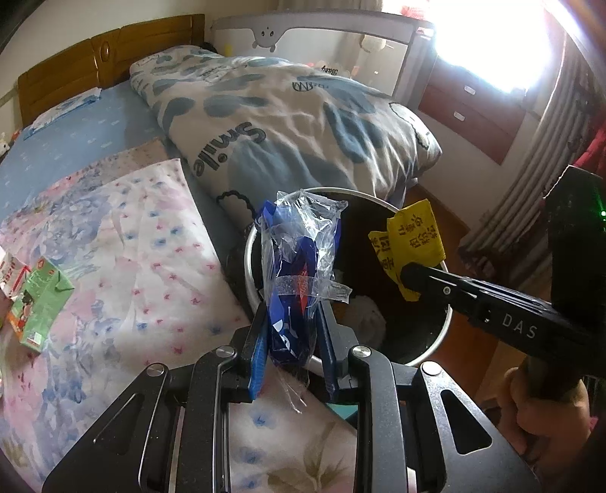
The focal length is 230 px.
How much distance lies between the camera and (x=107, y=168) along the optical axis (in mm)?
406

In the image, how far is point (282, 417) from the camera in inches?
4.90

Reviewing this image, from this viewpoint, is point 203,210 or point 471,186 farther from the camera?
point 471,186

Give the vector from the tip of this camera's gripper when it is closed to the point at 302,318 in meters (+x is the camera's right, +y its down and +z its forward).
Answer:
(0.005, -0.003, -0.026)

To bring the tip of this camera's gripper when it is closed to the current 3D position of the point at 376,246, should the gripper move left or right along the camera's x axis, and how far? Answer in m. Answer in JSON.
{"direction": "right", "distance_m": 0.066}

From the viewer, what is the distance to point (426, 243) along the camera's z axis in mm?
149

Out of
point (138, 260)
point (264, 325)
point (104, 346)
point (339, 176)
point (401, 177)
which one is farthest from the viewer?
point (401, 177)

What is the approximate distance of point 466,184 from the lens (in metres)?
1.10

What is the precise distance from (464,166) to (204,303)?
152.6 cm

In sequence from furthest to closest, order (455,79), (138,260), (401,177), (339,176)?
(455,79)
(401,177)
(339,176)
(138,260)

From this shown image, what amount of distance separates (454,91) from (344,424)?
5.209 feet

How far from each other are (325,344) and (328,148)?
341 mm

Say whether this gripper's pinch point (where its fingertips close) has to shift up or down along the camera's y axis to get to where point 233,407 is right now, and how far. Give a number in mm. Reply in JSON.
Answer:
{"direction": "down", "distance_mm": 68}

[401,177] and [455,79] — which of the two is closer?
[401,177]

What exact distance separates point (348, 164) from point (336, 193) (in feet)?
0.39

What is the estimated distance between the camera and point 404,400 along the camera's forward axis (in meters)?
0.06

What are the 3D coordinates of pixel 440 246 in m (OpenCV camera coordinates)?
(0.109, -0.002, 0.146)

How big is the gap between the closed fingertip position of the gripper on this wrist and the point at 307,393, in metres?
0.07

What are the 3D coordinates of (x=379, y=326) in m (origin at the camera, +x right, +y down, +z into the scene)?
(0.111, 0.098, 0.269)

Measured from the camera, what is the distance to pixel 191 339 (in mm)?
151

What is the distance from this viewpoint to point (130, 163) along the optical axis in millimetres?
425

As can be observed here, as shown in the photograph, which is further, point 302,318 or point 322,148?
point 322,148

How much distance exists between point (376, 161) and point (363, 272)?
19.7cm

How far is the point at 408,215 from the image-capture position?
0.519 ft

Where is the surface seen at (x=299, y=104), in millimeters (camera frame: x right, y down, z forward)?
(16, -293, 411)

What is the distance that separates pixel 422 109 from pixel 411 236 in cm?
150.2

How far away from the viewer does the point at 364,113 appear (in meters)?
0.41
